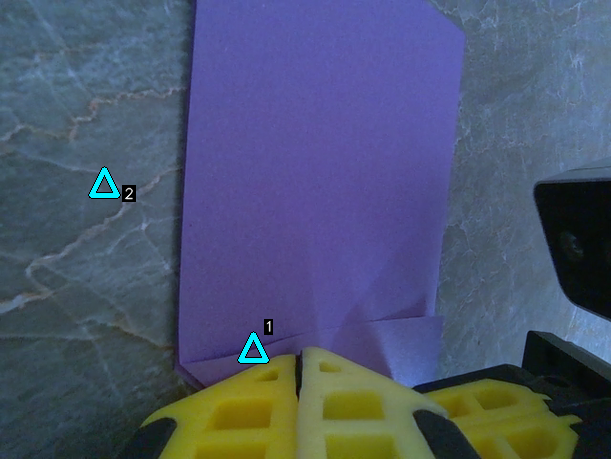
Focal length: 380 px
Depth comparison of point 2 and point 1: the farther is point 1.
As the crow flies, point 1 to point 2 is 2 in.
